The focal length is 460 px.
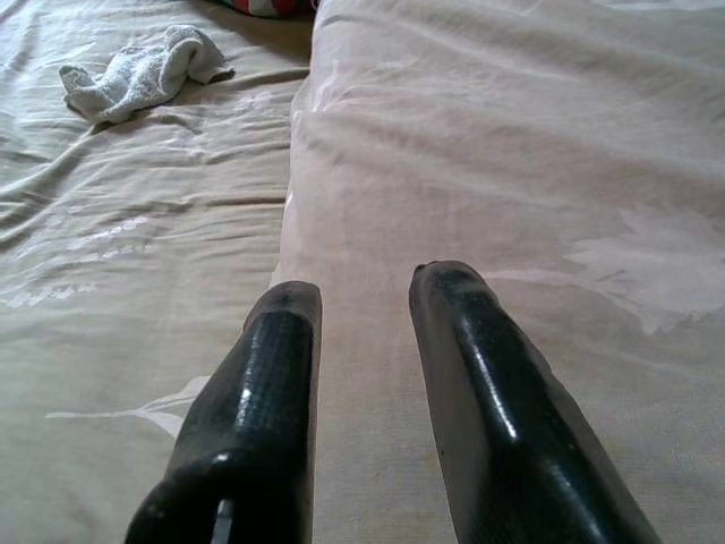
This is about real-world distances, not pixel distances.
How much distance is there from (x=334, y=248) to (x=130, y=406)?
0.490 feet

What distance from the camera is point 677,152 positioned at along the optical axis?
16.5 centimetres

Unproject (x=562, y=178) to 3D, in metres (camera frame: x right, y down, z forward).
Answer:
(0.072, -0.031, 0.164)

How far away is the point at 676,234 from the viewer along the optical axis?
0.495ft

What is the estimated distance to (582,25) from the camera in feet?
0.682

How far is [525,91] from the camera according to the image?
0.612 feet

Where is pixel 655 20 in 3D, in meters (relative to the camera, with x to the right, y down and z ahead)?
(0.132, -0.111, 0.204)

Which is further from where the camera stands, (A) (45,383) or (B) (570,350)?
(A) (45,383)

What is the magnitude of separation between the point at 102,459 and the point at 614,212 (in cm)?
24.8

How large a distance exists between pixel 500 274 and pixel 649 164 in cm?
7.1

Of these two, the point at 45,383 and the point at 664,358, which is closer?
the point at 664,358

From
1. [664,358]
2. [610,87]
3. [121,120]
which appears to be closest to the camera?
[664,358]

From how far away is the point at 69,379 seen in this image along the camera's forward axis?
24.5cm

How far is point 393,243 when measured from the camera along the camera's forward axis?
6.46 inches

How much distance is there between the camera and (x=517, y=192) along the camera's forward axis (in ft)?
0.536

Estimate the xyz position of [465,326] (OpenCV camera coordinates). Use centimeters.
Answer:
(1.6, 1.0, 7.0)

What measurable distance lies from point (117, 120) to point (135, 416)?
0.350m

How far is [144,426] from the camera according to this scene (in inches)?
8.84

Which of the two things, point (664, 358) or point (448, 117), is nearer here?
point (664, 358)

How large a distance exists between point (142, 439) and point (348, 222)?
153 mm

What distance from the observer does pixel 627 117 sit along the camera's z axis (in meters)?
0.176

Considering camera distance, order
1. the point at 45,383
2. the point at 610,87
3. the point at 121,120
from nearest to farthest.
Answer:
the point at 610,87 < the point at 45,383 < the point at 121,120

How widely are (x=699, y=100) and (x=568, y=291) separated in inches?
4.08
